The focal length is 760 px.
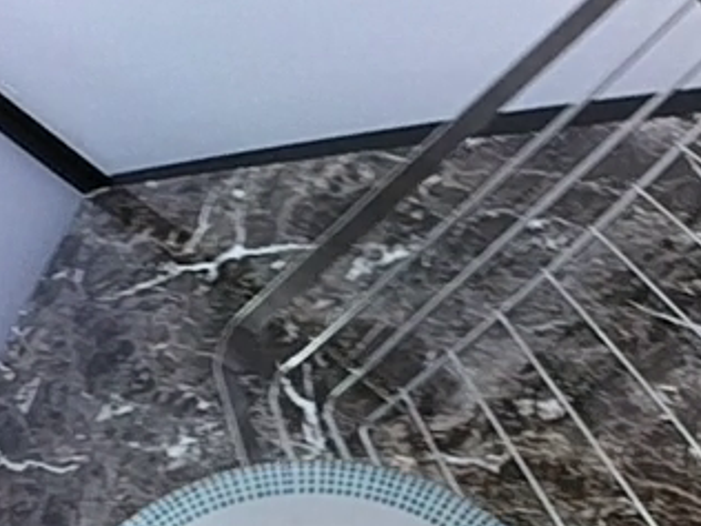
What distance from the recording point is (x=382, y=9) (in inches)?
17.80

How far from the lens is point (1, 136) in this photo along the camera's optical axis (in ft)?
2.719

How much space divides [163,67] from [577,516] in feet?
1.607

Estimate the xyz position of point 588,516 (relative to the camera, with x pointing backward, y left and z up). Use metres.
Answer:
(-0.298, -0.101, -0.106)

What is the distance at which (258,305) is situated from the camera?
327 mm

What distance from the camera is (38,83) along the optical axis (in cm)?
73.5

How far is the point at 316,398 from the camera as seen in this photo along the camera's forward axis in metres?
0.439

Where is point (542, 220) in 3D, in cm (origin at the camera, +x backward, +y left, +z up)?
(-40.3, -10.4, 2.2)

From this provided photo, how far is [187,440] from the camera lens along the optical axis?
1.615 ft

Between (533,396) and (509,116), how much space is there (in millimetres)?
199

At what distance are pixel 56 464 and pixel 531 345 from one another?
0.415 m

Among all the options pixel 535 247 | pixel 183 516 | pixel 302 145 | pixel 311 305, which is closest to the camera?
pixel 183 516

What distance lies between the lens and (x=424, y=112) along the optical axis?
0.534 m

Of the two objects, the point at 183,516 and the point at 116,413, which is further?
the point at 116,413

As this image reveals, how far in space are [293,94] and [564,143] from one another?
238mm

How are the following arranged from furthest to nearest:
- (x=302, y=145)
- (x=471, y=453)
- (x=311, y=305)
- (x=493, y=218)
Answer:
(x=302, y=145), (x=311, y=305), (x=493, y=218), (x=471, y=453)

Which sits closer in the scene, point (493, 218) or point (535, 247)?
point (535, 247)

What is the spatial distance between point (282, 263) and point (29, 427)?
314mm

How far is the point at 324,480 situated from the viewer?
120 millimetres

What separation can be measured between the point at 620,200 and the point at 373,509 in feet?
0.892

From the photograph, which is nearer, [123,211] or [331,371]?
[331,371]

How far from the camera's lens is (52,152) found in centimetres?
85.8

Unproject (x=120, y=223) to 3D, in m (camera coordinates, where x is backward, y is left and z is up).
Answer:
(-0.752, 0.234, 0.040)
